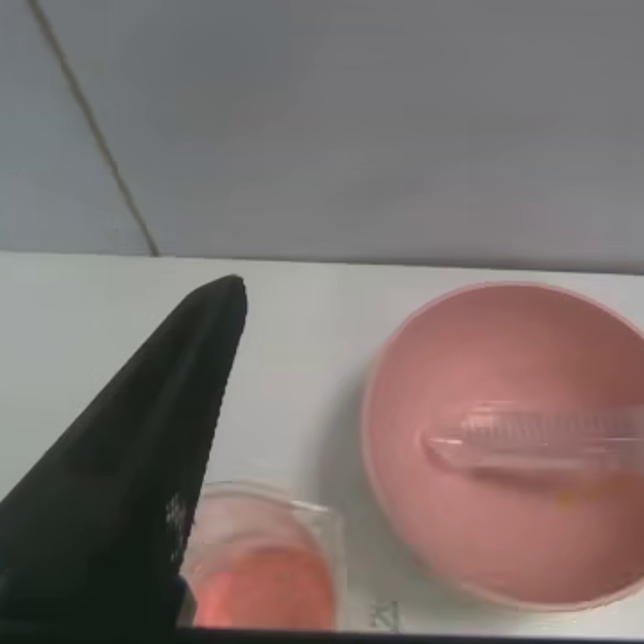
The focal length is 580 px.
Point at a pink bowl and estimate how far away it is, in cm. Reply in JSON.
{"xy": [544, 548], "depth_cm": 28.0}
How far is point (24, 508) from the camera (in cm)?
7.1
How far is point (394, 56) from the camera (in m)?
0.253
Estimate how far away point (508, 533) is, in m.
0.290
